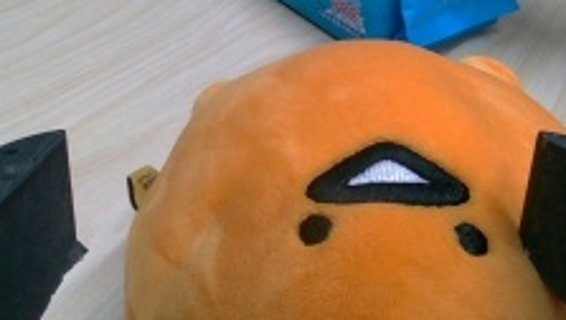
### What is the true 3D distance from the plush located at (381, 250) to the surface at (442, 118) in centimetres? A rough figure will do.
3 cm.

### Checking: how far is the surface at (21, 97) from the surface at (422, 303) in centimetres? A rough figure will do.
24 cm.

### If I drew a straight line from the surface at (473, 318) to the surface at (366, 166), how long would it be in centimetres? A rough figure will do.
3 cm.

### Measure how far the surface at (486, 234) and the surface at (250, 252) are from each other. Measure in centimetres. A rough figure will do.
4 cm.

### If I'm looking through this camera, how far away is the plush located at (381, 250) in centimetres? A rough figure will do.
9 cm.

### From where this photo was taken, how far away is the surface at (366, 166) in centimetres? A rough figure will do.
9 cm.

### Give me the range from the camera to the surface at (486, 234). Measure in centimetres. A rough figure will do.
9 cm.

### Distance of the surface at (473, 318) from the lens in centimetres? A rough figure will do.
8 cm.

